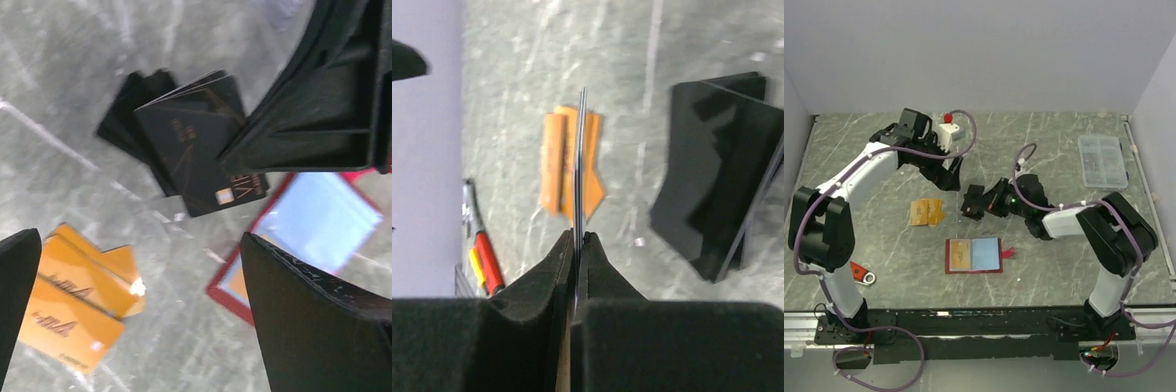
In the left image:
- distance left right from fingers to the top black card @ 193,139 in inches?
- right: 1.1 inches
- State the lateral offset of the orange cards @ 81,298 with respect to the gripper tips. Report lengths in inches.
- left: 2.0 inches
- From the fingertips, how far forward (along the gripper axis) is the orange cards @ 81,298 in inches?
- 1.2 inches
